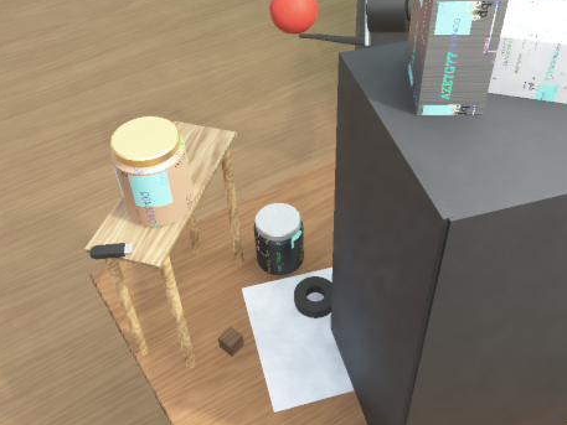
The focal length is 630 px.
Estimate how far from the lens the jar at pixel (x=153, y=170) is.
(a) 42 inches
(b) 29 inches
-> b
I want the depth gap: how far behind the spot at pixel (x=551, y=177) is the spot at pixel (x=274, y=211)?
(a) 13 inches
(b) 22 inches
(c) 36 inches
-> b
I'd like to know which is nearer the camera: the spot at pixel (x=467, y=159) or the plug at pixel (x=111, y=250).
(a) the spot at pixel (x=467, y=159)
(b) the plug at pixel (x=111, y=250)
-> a
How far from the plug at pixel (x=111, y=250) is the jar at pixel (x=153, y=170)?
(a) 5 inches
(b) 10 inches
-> a
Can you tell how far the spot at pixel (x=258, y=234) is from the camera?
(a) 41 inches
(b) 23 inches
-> a
